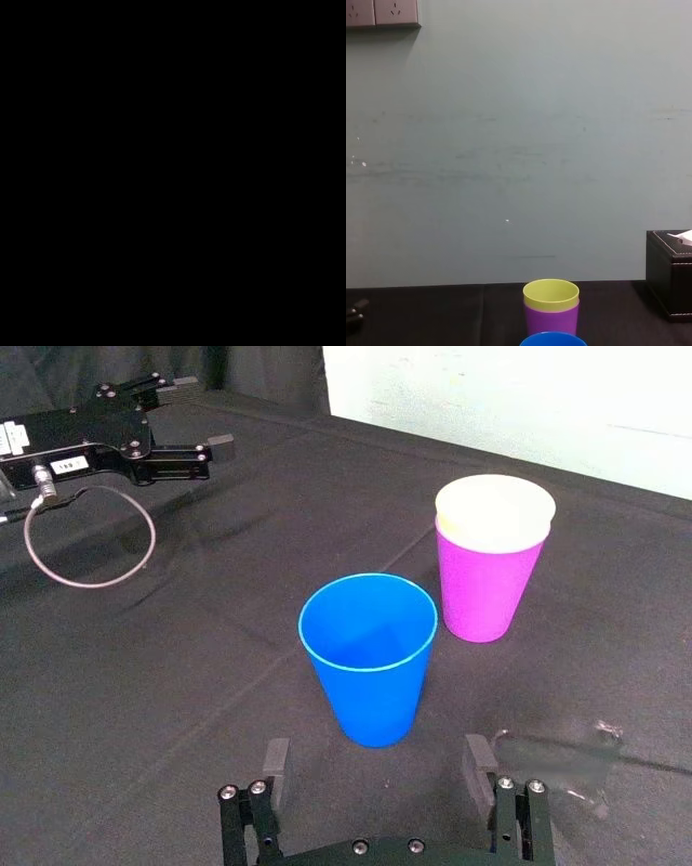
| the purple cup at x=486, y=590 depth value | 244 millimeters |
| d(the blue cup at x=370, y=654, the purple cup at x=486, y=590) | 77 millimeters |
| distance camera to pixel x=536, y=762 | 224 millimeters |
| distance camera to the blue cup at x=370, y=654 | 253 millimeters |
